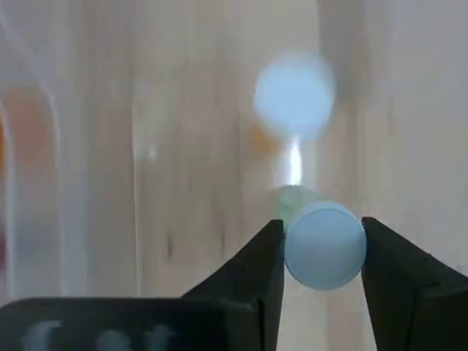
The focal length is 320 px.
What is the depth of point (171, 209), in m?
0.162
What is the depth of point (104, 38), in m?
0.158
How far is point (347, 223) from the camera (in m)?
0.093
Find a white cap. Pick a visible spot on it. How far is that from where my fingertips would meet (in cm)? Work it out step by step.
Where the fingertips would meet: pixel (306, 231), depth ≈ 10.9 cm
White cap: pixel (325, 238), depth ≈ 9.3 cm
Forward = object depth − fingertip depth = 9.3 − 10.9 = -1.6 cm
Right of the fingertips ≈ 0.4 cm
Down from the fingertips ≈ -0.1 cm
Total distance = √(forward² + right² + down²) = √((-1.6)² + 0.4² + (-0.1)²) = 1.7 cm
